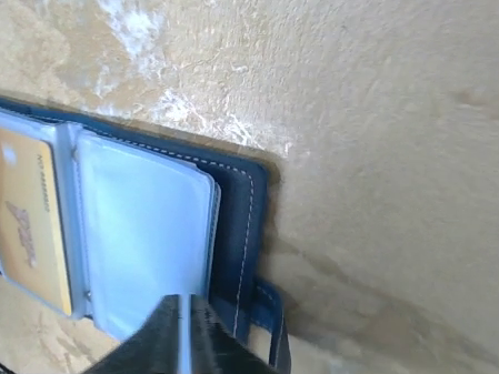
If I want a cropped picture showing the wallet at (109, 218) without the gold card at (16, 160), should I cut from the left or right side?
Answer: left
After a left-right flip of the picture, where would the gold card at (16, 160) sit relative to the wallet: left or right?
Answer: right
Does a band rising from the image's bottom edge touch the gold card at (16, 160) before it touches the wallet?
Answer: no
